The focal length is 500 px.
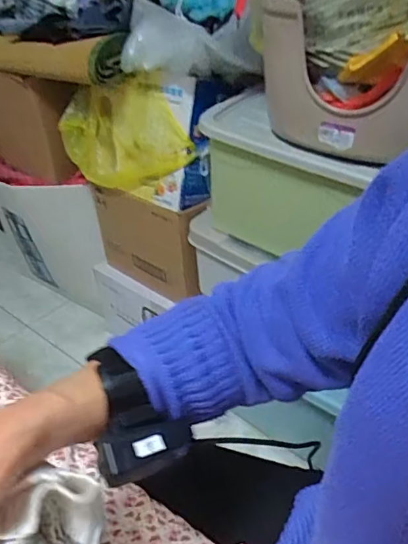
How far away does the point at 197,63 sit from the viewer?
2.965ft

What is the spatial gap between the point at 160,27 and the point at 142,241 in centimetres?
44.0

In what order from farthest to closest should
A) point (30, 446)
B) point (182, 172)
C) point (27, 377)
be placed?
point (27, 377) → point (182, 172) → point (30, 446)

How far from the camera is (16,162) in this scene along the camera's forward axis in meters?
1.280

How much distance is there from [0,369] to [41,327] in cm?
81.0

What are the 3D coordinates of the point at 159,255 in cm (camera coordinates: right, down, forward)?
(-10.2, -3.6, 112.6)

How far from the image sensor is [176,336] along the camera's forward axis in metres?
0.379

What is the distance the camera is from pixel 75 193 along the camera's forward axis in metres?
1.271

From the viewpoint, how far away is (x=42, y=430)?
12.66 inches

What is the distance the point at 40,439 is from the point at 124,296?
3.161 feet

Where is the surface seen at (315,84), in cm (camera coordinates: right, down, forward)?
(15.8, -26.6, 74.3)

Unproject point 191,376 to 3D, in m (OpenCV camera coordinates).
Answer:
(-0.009, 0.079, 0.371)

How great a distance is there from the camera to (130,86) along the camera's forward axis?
103.4 centimetres

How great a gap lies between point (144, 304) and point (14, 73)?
1.928 ft

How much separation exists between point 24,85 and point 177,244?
486mm

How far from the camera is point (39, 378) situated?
1.315 meters

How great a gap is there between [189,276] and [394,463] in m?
0.877

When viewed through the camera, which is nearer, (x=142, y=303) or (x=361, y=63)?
(x=361, y=63)

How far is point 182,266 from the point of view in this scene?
1091 mm

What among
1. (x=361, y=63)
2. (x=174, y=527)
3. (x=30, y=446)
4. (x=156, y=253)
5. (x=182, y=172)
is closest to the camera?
(x=30, y=446)

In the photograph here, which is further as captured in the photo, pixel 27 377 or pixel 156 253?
pixel 27 377

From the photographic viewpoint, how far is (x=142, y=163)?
1.028 meters

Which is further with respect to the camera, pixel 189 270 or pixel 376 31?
pixel 189 270
